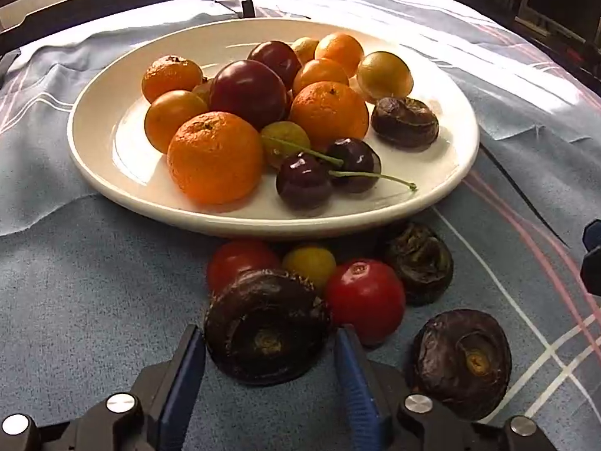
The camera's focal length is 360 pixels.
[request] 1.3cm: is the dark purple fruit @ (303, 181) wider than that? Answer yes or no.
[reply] yes
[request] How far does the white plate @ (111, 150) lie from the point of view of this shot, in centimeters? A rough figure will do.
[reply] 19
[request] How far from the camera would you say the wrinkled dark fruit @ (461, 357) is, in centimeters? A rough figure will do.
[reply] 11
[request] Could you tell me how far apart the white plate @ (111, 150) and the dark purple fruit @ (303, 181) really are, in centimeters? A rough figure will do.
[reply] 12
